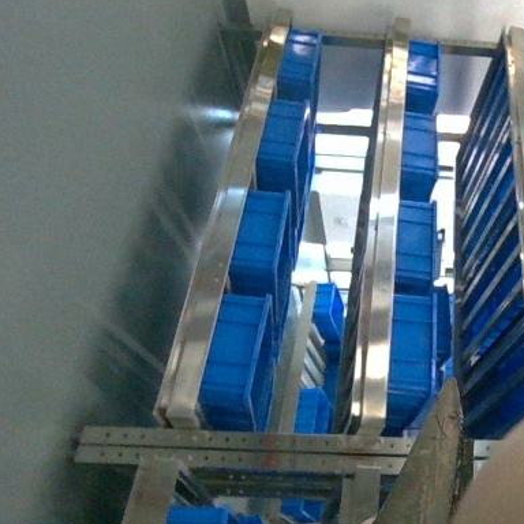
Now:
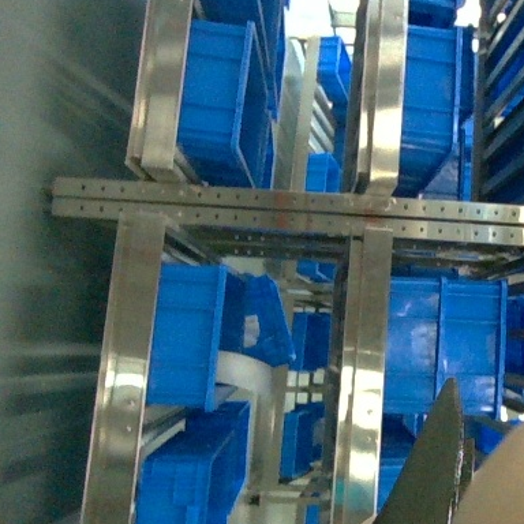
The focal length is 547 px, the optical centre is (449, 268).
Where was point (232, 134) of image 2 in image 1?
[246, 385]
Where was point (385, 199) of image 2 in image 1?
[374, 439]
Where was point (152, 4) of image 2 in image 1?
[193, 286]
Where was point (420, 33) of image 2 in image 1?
[404, 300]
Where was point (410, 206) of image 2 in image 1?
[395, 445]
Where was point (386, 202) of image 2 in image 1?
[375, 441]
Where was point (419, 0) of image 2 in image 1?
[403, 275]
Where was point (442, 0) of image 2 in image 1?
[421, 274]
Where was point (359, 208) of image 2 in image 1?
[351, 447]
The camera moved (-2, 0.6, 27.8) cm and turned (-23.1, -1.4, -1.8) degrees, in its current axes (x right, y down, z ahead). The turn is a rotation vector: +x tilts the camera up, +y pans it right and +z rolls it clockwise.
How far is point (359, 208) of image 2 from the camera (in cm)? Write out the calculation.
In image 1: (351, 447)
Lens distortion: small
Corrected for the turn = (351, 447) rotated by (23.1, 1.4, 1.8) degrees = (367, 217)
Shift in y = 217 − 208 = 9 px, too small to triangulate
Depth by eye ≈ 150.7 cm
